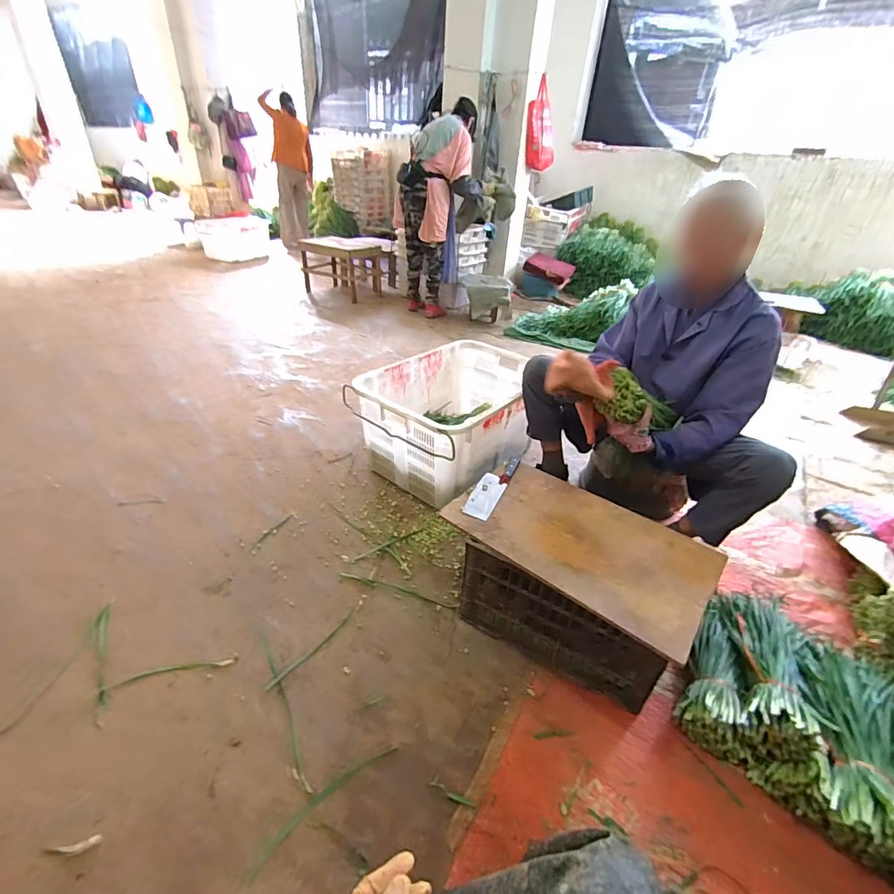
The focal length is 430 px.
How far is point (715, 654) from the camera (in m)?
0.979
